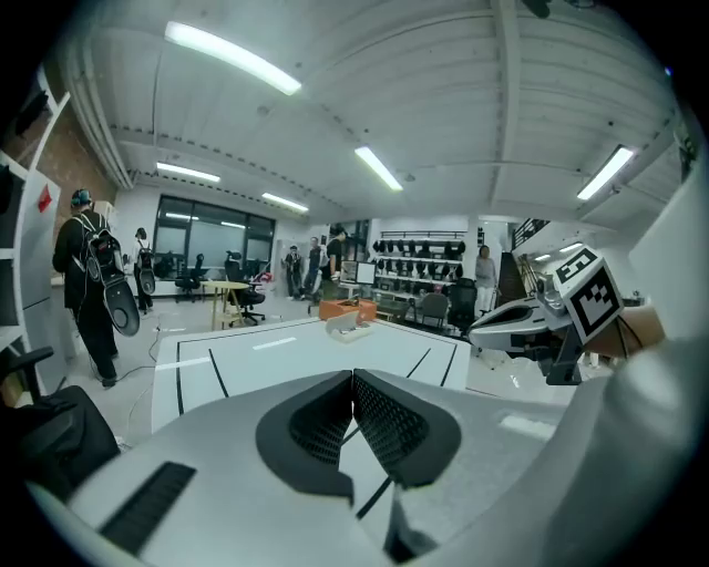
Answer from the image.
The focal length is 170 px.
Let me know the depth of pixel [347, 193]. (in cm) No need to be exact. roughly 365 centimeters
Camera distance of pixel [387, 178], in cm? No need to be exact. roughly 233 centimeters
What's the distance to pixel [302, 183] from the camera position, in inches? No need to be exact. roughly 129 inches
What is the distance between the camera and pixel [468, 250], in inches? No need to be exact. roughly 122 inches
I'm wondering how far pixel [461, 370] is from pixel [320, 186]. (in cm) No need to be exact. roughly 405 centimeters
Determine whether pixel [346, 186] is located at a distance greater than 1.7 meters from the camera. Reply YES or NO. YES
